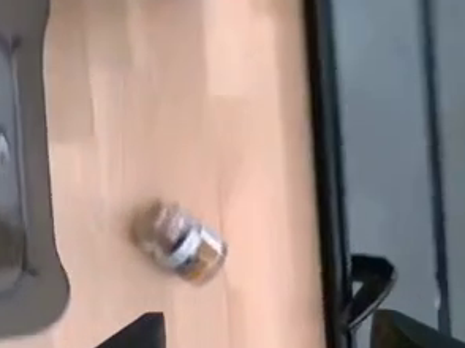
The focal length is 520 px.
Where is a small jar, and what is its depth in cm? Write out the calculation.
Location: (181, 244)
Opposite edges: (138, 214), (217, 270)
Apparent size = √((217 - 138)² + (270 - 214)²) = 97 px
Real size ≈ 7.1 cm
Distance = focal length × real size / apparent size = 520 × 7.1 / 97 = 38.1 cm
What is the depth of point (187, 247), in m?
0.357
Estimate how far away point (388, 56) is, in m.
1.701
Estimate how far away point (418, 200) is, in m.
1.799
